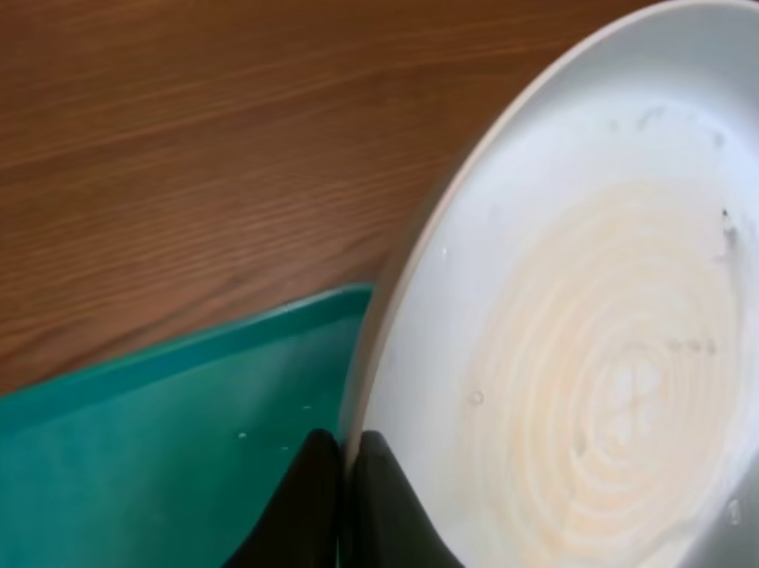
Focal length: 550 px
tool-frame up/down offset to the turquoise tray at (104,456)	Down 5.2 inches.
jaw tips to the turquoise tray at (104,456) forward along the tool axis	5.1 inches.
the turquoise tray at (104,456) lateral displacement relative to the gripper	Left 4.6 inches.
